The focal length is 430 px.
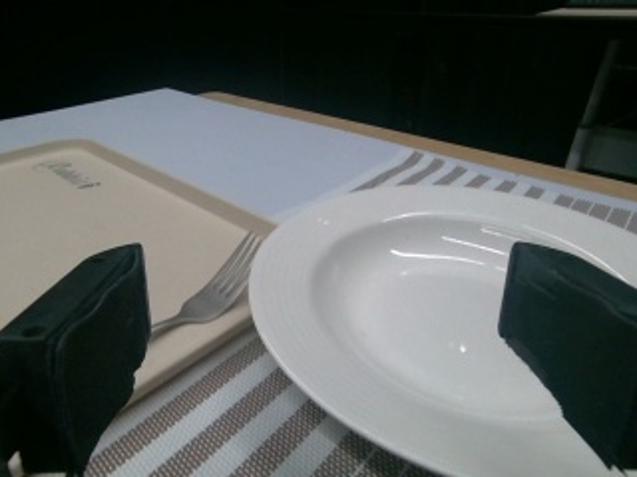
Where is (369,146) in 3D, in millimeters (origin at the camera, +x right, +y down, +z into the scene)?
(55, -103, 485)

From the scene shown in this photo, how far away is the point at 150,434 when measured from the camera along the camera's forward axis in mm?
169

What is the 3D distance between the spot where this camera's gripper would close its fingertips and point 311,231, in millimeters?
138

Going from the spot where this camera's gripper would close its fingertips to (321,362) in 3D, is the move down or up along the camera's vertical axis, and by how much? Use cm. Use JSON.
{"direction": "down", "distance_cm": 4.1}

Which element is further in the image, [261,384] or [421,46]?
[421,46]

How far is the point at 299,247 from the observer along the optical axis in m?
0.236

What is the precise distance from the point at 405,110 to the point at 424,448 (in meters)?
1.636

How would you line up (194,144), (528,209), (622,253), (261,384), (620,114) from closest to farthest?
(261,384) → (622,253) → (528,209) → (194,144) → (620,114)

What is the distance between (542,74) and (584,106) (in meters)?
0.177

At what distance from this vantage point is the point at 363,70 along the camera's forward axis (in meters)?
1.550

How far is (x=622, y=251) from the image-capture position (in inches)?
9.21

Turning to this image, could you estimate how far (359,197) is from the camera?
28.6 centimetres

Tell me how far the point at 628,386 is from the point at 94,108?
716mm

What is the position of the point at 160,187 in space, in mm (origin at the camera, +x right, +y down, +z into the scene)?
(-139, -45, 370)

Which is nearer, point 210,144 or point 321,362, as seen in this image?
point 321,362

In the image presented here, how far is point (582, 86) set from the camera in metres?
1.524

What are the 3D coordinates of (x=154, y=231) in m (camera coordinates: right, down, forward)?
(-0.120, -0.005, 0.308)

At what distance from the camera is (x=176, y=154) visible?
45.7 centimetres

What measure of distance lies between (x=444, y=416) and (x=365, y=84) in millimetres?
1559

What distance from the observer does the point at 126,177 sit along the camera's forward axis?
1.280 feet

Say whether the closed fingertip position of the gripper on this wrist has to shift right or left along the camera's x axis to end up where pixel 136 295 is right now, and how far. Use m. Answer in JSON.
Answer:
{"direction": "left", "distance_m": 0.036}

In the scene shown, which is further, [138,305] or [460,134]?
[460,134]

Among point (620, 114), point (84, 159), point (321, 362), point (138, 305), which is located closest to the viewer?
point (138, 305)

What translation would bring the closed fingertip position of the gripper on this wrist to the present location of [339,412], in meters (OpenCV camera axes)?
(0.006, 0.051, 0.030)

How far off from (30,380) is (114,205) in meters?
0.316

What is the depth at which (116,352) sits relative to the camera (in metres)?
0.074

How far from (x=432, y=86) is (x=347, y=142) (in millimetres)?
1271
